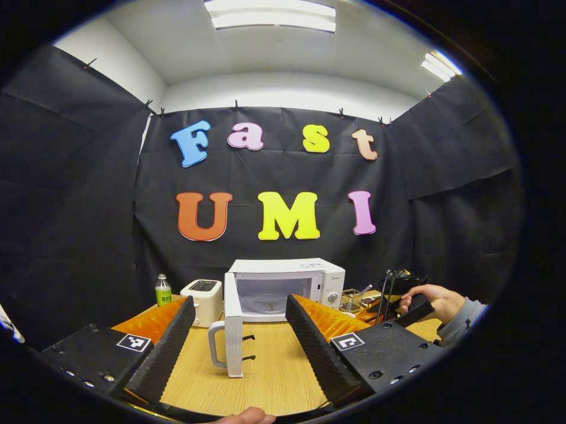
(1) Check: the surface at (250, 83) nearer than 30 in to camera? Reply YES or NO.
Solution: NO.
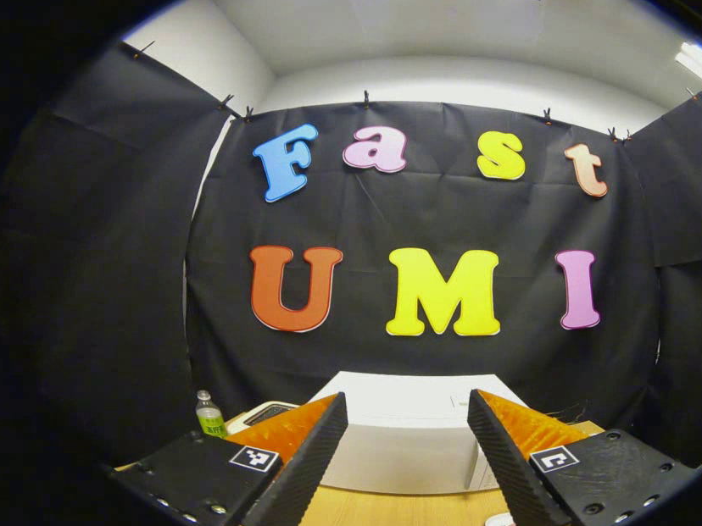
(2) Check: the small green-labelled bottle at pixel (210, 416) nearer than 40 in to camera? Reply YES or NO.
Solution: YES.
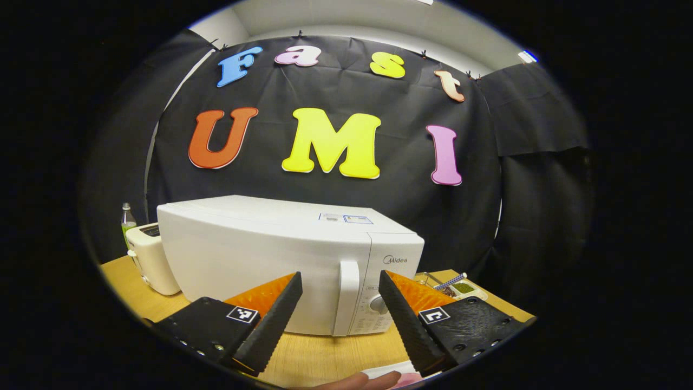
(3) Check: the white microwave at pixel (260, 254) nearer than 10 in to camera? Reply YES or NO.
Solution: YES.
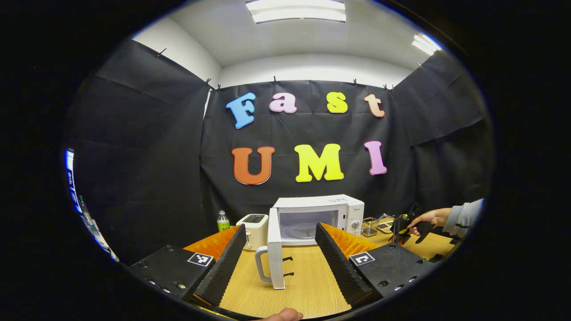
(4) Check: the surface at (352, 220) nearer than 10 in to camera? Reply YES or NO.
Solution: NO.
